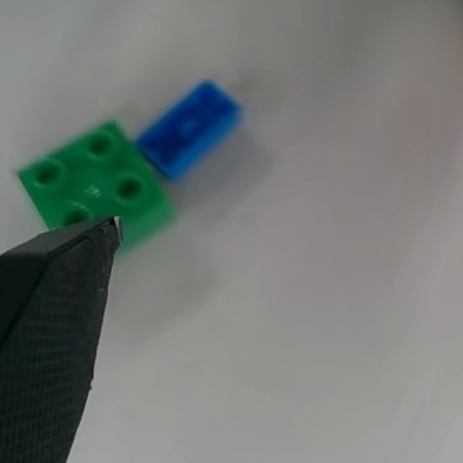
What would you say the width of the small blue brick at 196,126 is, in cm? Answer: 1.9 centimeters
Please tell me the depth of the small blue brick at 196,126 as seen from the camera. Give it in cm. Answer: 18.6 centimeters
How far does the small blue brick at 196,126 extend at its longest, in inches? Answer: 1.4 inches
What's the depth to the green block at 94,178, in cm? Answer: 17.0 centimeters
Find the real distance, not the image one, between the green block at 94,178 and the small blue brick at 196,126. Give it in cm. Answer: 3.8 centimeters
